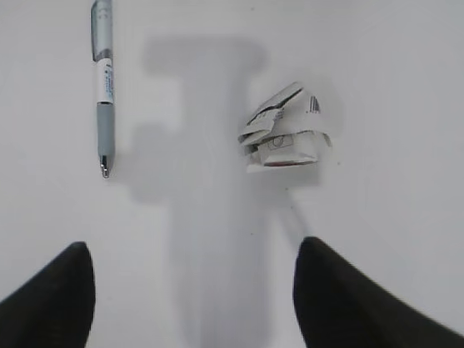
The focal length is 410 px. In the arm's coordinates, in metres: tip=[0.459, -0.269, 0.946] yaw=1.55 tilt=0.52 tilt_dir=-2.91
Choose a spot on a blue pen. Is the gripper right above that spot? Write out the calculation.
Blue pen: pixel (102, 82)
Going straight down, the gripper lands at: (224, 239)
Offset right in the picture ~ -0.084 m
Offset up in the picture ~ 0.110 m
Picture right, in the arm's axes = (cos(yaw), sin(yaw)) = (cos(1.55), sin(1.55)) = (0.021, 1.000)
Picture up, in the arm's axes = (-sin(yaw), cos(yaw)) = (-1.000, 0.021)
Move = offset right * picture right + offset up * picture up = -0.084 * (0.021, 1.000) + 0.110 * (-1.000, 0.021) = (-0.112, -0.082) m
Goal = tip + move = (0.459, -0.269) + (-0.112, -0.082) = (0.347, -0.351) m
Distance to move = sqrt((-0.112)**2 + (-0.082)**2) = 0.139 m
Lined up (within 0.02 m)? 0.139 >= 0.02, so no
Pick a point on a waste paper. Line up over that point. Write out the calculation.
Waste paper: pixel (285, 133)
Going straight down, the gripper lands at: (224, 239)
Offset right in the picture ~ 0.042 m
Offset up in the picture ~ 0.071 m
Picture right, in the arm's axes = (cos(yaw), sin(yaw)) = (cos(1.55), sin(1.55)) = (0.021, 1.000)
Picture up, in the arm's axes = (-sin(yaw), cos(yaw)) = (-1.000, 0.021)
Move = offset right * picture right + offset up * picture up = 0.042 * (0.021, 1.000) + 0.071 * (-1.000, 0.021) = (-0.070, 0.043) m
Goal = tip + move = (0.459, -0.269) + (-0.070, 0.043) = (0.389, -0.226) m
Distance to move = sqrt((-0.070)**2 + 0.043**2) = 0.082 m
Lined up to begin with (within 0.02 m)? 0.082 >= 0.02, so no
